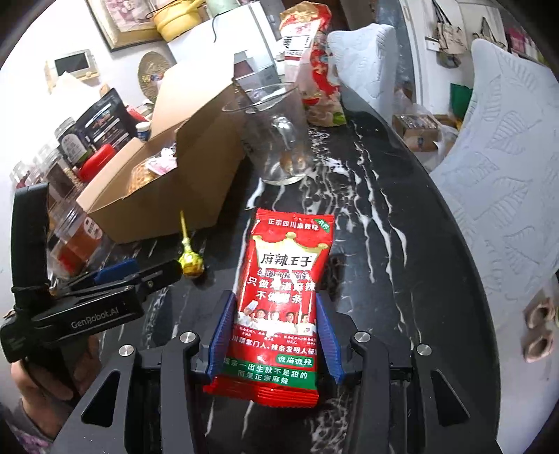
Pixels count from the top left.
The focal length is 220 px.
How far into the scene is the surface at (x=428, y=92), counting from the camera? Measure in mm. about 1149 millimetres
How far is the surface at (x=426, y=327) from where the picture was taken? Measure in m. about 0.113 metres
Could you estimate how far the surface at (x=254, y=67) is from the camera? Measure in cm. about 50.9 centimetres
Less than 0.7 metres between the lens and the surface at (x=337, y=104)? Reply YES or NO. YES
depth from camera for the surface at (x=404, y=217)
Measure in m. about 0.174 metres
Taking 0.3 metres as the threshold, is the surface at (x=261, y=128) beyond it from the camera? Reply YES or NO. NO
